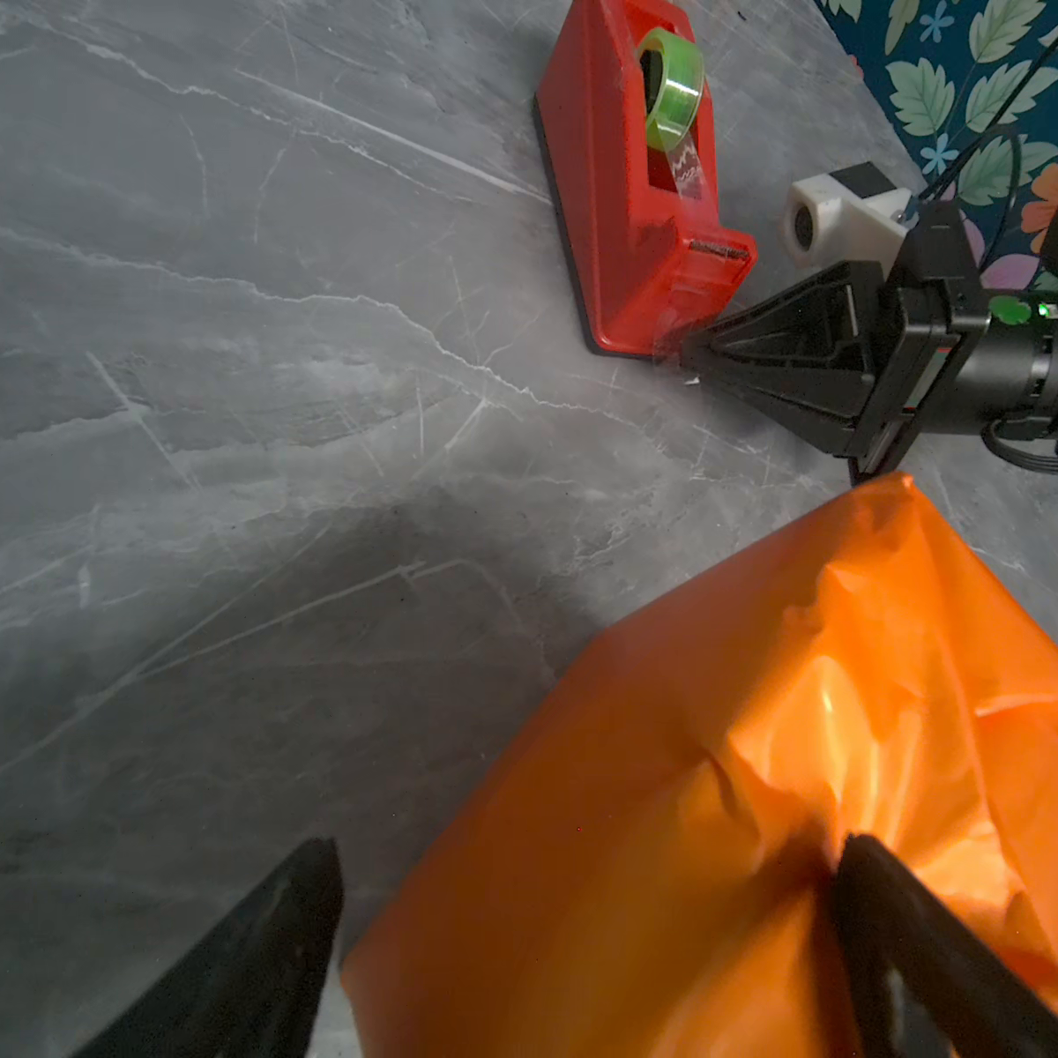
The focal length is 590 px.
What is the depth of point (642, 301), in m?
0.254
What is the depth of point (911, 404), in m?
0.231
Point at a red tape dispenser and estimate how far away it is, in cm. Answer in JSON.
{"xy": [622, 108], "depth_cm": 25.0}
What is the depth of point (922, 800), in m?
0.097
